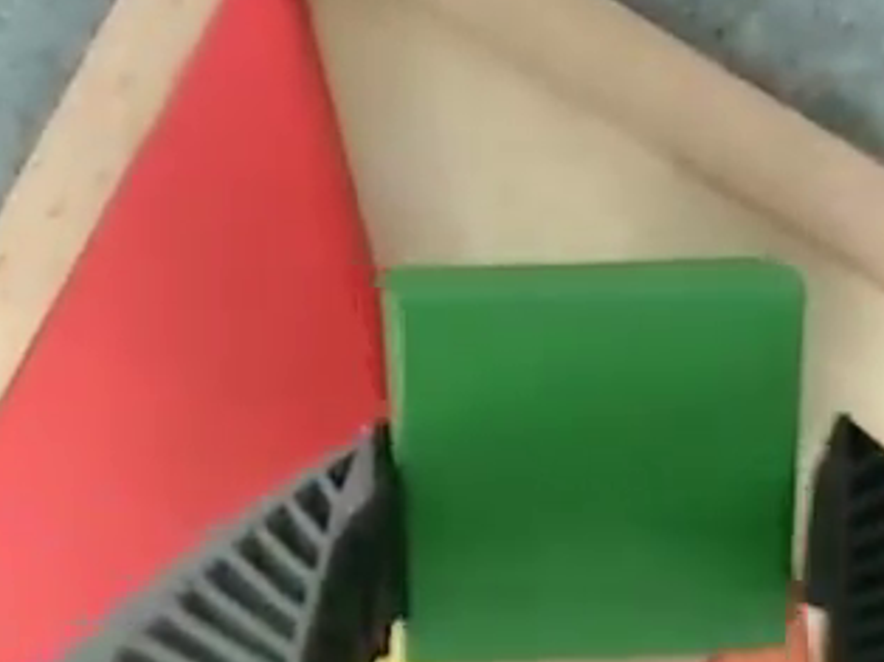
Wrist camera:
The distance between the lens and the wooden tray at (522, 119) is 13.4 cm.
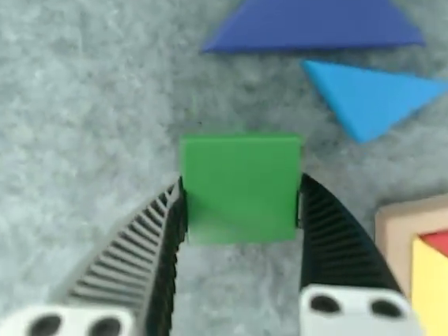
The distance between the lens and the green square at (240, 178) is 11.7 cm.
